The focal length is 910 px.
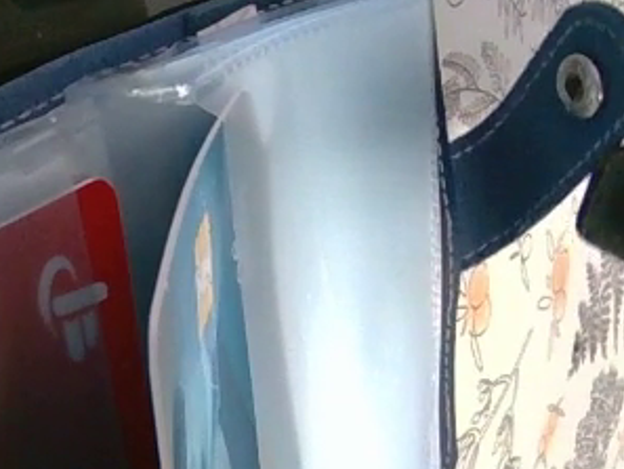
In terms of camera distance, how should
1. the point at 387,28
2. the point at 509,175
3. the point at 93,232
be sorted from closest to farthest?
the point at 93,232 → the point at 387,28 → the point at 509,175

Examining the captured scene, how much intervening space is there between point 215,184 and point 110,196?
1.7 centimetres

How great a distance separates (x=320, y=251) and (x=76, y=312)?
0.152 feet

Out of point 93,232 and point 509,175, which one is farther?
point 509,175

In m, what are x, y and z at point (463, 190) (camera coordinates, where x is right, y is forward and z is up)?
(0.024, 0.154, 0.007)

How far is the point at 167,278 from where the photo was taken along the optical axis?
0.090 m

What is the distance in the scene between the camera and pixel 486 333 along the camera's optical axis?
0.208m

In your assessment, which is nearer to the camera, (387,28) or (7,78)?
(7,78)

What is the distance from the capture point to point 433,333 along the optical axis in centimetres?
15.4

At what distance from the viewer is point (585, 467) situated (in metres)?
0.302

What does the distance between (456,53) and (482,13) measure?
0.013 meters

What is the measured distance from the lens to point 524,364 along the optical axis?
9.23 inches

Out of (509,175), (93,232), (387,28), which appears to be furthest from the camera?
(509,175)

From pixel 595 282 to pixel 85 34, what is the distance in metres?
0.219

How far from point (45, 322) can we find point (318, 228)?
1.93 inches

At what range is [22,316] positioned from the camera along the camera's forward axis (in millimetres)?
77

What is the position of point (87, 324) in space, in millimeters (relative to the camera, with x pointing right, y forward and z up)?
(-21, 84, -9)

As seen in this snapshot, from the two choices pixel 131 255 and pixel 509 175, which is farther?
pixel 509 175

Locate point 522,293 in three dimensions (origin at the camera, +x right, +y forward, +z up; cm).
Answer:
(4.9, 22.7, -1.4)

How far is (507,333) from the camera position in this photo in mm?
221

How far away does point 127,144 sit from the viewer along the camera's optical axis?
89mm

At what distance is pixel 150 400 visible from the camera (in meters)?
0.092
